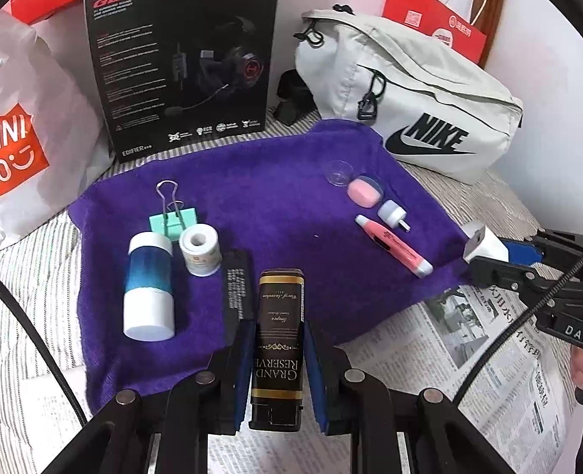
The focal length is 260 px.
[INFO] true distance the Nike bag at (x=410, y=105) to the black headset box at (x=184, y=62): 27.1 centimeters
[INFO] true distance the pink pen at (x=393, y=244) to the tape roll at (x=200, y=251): 16.7 centimeters
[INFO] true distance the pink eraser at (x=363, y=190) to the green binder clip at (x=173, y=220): 18.6 centimeters
